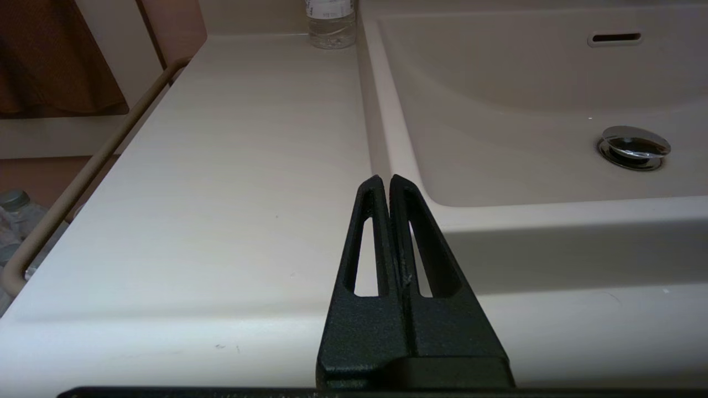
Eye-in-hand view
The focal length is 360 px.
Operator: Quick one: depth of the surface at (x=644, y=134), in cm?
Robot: roughly 41.1 cm
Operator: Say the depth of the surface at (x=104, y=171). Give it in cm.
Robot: roughly 34.4 cm
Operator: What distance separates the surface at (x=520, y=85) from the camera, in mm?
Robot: roughly 446 mm
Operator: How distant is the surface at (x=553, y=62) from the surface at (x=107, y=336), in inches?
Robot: roughly 20.0 in
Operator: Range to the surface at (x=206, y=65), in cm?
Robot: roughly 45.2 cm
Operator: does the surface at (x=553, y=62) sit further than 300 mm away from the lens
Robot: yep
